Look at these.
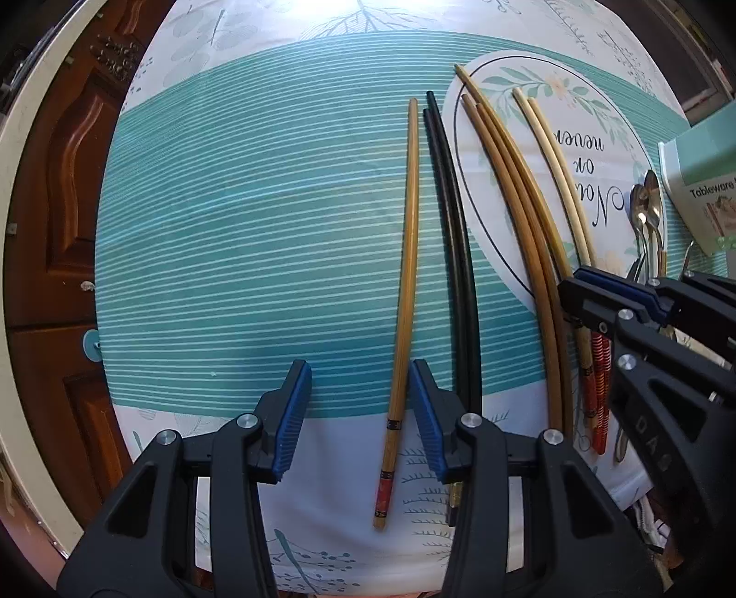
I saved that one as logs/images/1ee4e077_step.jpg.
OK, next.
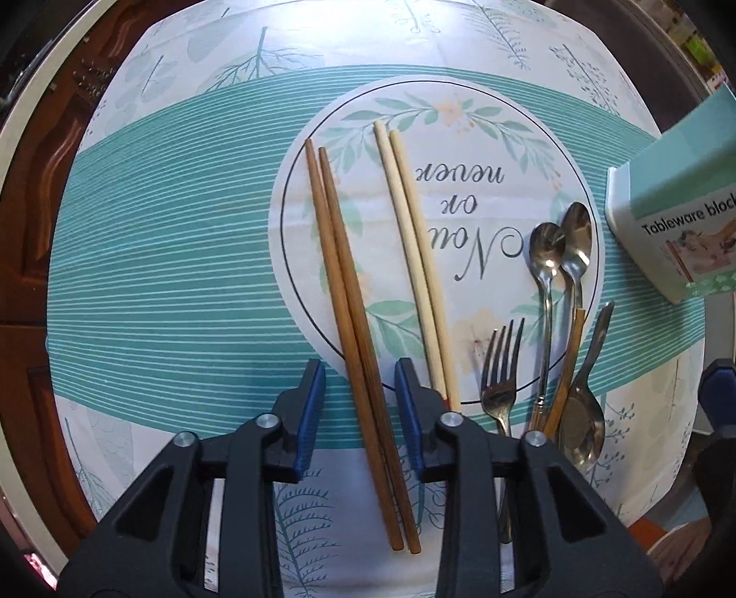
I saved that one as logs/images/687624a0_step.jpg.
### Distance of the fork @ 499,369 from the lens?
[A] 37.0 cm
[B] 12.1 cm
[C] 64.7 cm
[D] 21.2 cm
[B]

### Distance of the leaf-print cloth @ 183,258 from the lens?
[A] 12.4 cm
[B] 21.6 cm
[A]

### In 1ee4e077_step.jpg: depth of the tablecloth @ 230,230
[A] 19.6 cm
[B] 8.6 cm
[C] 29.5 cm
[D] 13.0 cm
[D]

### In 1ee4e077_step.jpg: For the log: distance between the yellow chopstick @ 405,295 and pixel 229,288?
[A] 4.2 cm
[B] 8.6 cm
[B]

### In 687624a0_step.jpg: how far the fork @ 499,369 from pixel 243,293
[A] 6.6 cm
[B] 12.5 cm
[B]

